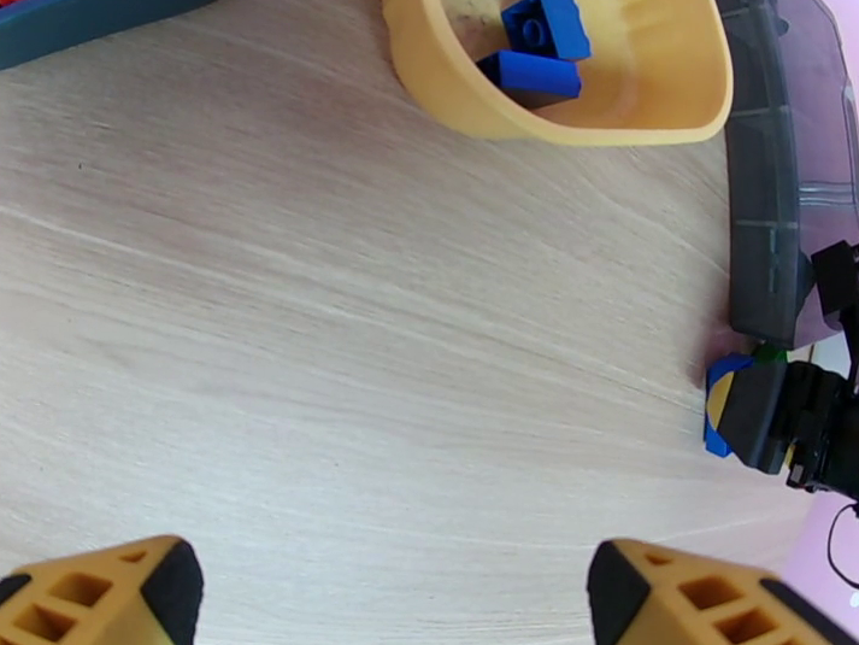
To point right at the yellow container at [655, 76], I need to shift 13.5 cm right and 10.1 cm up.
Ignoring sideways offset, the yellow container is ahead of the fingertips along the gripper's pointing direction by 18.5 cm.
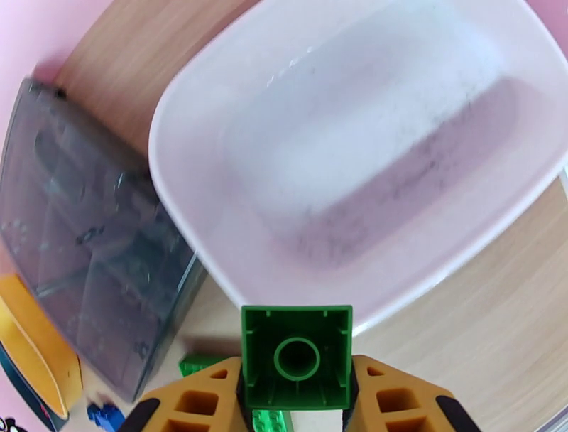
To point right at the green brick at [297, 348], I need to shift 0.1 cm left and 0.6 cm up.
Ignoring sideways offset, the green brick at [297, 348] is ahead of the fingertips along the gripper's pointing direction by 0.6 cm.
